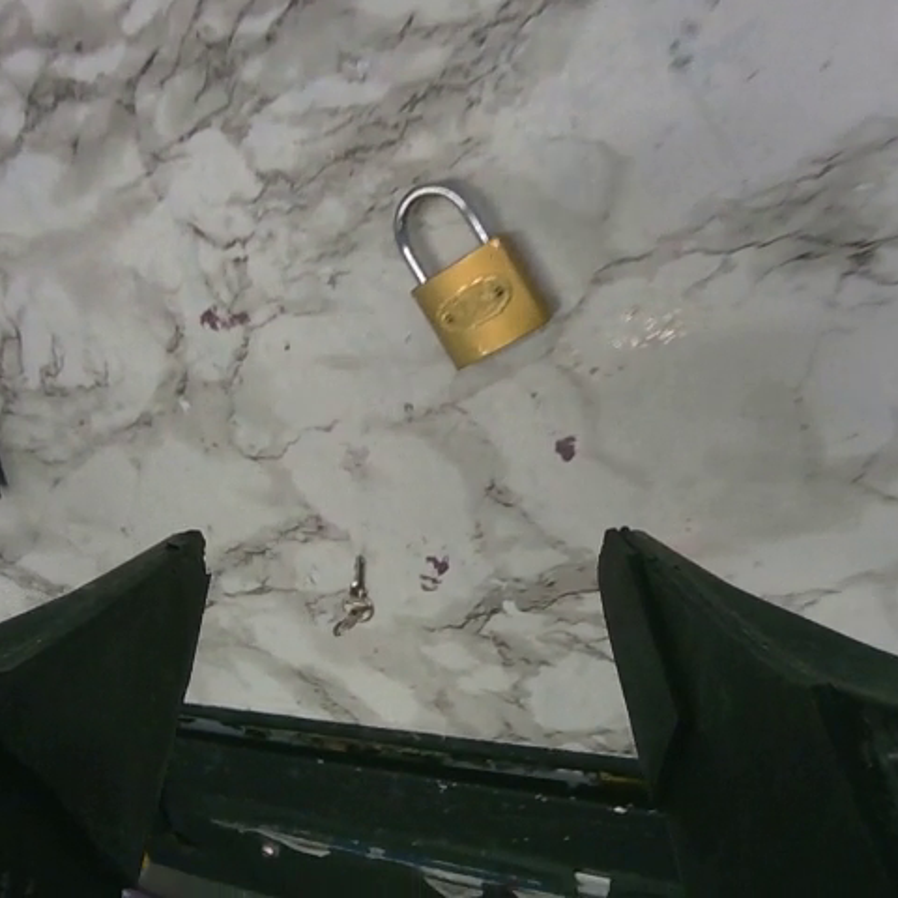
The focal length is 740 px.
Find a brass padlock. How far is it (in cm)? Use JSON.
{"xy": [481, 304], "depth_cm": 23.4}
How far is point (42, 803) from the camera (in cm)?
8.7
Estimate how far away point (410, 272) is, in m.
0.25
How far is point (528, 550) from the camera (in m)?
0.28
